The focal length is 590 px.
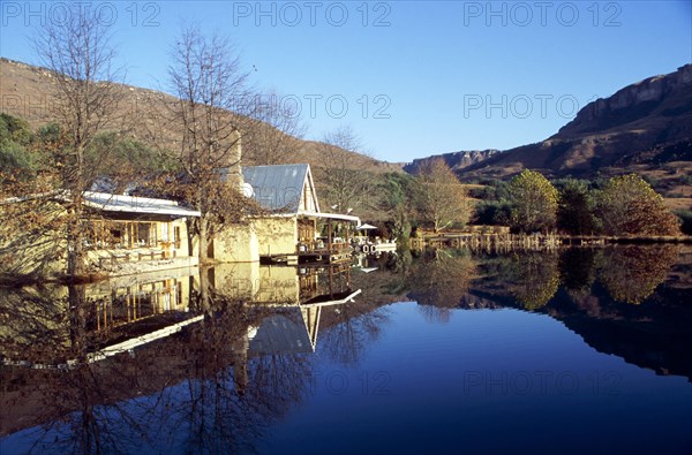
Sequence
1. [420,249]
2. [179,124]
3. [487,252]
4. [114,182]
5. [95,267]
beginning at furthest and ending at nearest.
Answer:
[420,249], [487,252], [179,124], [114,182], [95,267]

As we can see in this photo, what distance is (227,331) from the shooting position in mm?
9625

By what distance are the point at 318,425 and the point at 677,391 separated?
12.5 feet

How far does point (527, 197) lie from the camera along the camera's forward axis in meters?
49.7

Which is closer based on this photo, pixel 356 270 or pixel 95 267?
pixel 95 267

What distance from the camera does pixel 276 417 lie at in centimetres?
553

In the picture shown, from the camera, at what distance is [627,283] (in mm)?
16500

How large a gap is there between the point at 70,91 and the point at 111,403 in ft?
57.8

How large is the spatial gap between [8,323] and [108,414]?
6444 mm

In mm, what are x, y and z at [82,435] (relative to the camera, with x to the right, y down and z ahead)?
(-2267, 1795, 5109)

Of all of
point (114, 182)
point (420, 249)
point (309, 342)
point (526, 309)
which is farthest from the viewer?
point (420, 249)

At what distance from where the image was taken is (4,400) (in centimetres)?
614

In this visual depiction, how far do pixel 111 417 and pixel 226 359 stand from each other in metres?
2.14

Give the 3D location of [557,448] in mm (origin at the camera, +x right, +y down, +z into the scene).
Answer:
(1651, 1727, 4633)

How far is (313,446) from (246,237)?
22381 mm

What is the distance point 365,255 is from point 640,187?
24.0m

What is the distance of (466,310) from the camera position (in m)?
12.5

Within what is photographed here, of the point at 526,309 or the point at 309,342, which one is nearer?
the point at 309,342

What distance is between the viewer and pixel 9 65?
7312cm

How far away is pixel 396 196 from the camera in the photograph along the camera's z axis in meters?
61.9

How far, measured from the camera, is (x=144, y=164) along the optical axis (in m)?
38.8

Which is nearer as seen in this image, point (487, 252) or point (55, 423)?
point (55, 423)

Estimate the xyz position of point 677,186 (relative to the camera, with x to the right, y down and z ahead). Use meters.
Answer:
(38.27, -4.79, 68.56)
